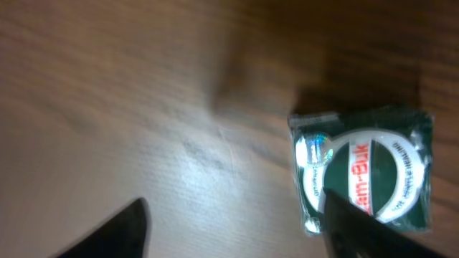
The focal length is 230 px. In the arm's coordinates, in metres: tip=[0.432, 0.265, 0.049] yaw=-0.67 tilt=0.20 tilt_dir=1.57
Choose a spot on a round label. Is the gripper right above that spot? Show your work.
Round label: at (383, 156)
Spot straight below the gripper: (238, 158)
Offset right in the image ≈ 0.067 m
Offset up in the image ≈ 0.020 m
Image right, in the arm's axes = (cos(yaw), sin(yaw)) = (cos(-0.67), sin(-0.67)) = (0.784, -0.621)
Image up, in the arm's axes = (-sin(yaw), cos(yaw)) = (0.621, 0.784)
Move = offset right · image right + offset up · image up = 0.067 · (0.784, -0.621) + 0.020 · (0.621, 0.784) = (0.065, -0.026) m
New position = tip + move = (0.432, 0.265) + (0.065, -0.026) = (0.497, 0.239) m
Distance to move = √(0.065² + (-0.026)²) = 0.070 m
Lined up (within 0.02 m)? 0.070 ≥ 0.02, so no
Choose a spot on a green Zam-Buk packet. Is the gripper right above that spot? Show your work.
Green Zam-Buk packet: at (362, 151)
Spot straight below the gripper: (238, 158)
Offset right in the image ≈ 0.057 m
Offset up in the image ≈ 0.023 m
Image right, in the arm's axes = (cos(yaw), sin(yaw)) = (cos(-0.67), sin(-0.67)) = (0.784, -0.621)
Image up, in the arm's axes = (-sin(yaw), cos(yaw)) = (0.621, 0.784)
Move = offset right · image right + offset up · image up = 0.057 · (0.784, -0.621) + 0.023 · (0.621, 0.784) = (0.059, -0.017) m
New position = tip + move = (0.432, 0.265) + (0.059, -0.017) = (0.491, 0.248) m
Distance to move = √(0.059² + (-0.017)²) = 0.061 m
Lined up (within 0.02 m)? 0.061 ≥ 0.02, so no
